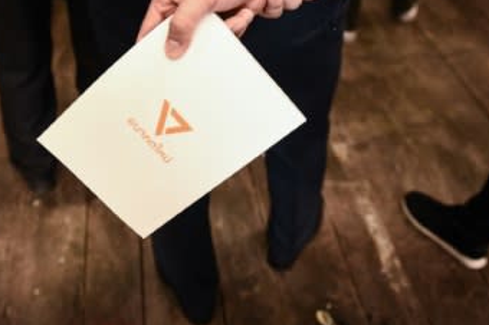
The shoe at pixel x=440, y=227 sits 1165 mm from the camera.
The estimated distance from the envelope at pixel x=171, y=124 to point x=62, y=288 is 649 mm.
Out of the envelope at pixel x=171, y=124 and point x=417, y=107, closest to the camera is the envelope at pixel x=171, y=124.
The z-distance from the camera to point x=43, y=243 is 1208 mm.
